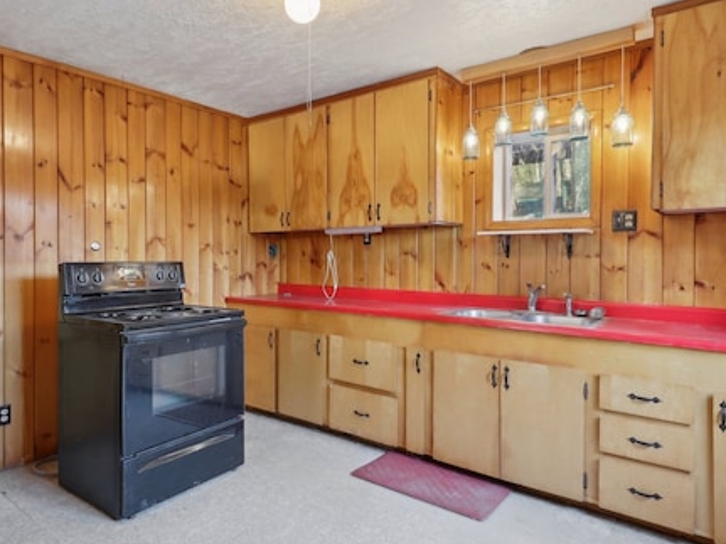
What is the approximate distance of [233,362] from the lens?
275 cm

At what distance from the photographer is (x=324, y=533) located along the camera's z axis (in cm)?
220

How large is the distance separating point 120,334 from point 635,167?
2.80m

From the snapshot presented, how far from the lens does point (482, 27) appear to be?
2.57m

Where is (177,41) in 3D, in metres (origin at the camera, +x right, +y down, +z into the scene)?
(-1.01, -1.25, 2.58)

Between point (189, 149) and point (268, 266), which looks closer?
point (189, 149)

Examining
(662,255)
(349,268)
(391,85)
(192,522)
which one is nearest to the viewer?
(192,522)

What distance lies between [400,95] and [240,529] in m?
2.66

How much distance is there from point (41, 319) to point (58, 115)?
1.25 metres

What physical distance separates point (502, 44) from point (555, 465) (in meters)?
2.22

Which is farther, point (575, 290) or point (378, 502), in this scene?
point (575, 290)

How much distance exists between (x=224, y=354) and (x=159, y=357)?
438mm

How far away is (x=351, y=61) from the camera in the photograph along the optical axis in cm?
296

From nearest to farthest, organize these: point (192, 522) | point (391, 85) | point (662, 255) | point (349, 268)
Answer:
point (192, 522), point (662, 255), point (391, 85), point (349, 268)

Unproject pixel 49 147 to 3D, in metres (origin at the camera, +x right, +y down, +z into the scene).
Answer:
(-1.90, -0.76, 2.82)

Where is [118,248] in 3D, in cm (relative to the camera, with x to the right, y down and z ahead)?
(-165, -16, 318)

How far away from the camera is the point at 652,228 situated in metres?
2.79

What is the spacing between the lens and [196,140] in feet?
12.2

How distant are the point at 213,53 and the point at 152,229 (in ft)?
4.34

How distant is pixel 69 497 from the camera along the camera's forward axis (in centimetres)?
240

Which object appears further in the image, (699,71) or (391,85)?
(391,85)

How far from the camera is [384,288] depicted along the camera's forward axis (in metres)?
3.74

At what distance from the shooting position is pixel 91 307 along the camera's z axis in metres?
2.62
